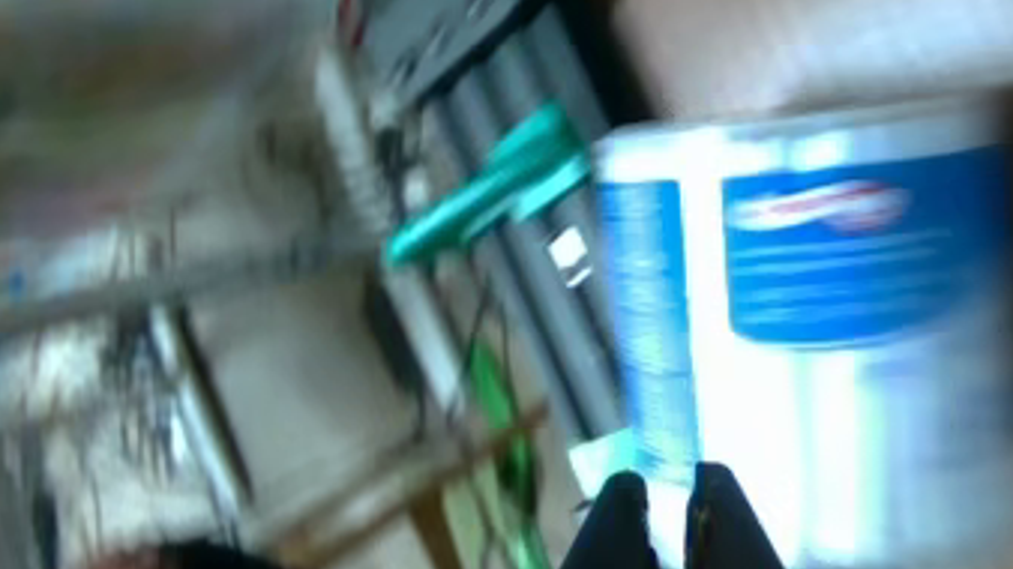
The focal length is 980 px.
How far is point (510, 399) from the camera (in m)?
1.613
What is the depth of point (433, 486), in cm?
141.3
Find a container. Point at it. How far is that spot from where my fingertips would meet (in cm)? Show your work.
Where the fingertips would meet: pixel (651, 553), depth ≈ 9.5 cm
Container: pixel (804, 232), depth ≈ 16.3 cm
Forward = object depth - fingertip depth = 16.3 - 9.5 = 6.8 cm
Right of the fingertips ≈ 2.6 cm
Down from the fingertips ≈ -2.9 cm
Distance = sqrt(forward^2 + right^2 + down^2) = sqrt(6.8^2 + 2.6^2 + (-2.9)^2) = 7.8 cm
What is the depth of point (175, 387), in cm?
235.5
